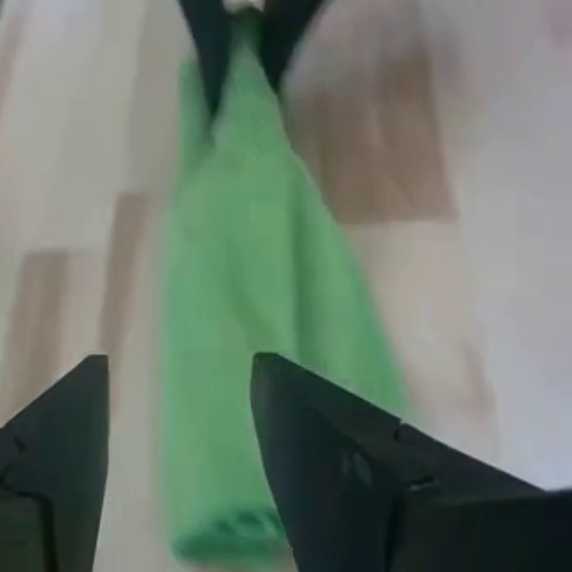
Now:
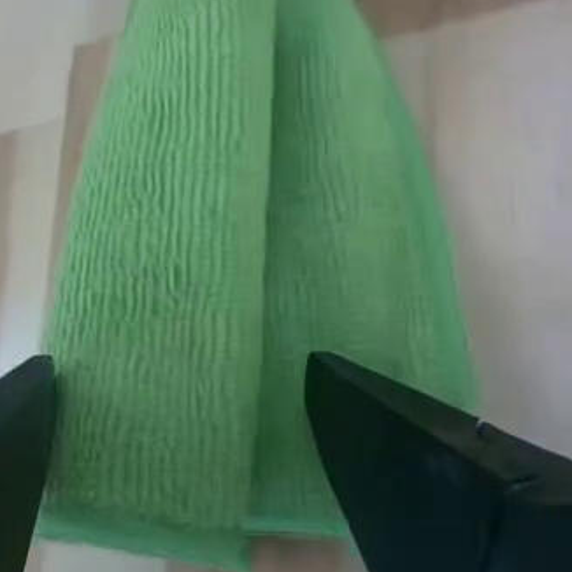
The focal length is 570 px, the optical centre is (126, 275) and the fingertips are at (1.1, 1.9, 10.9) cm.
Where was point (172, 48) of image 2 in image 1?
[231, 213]
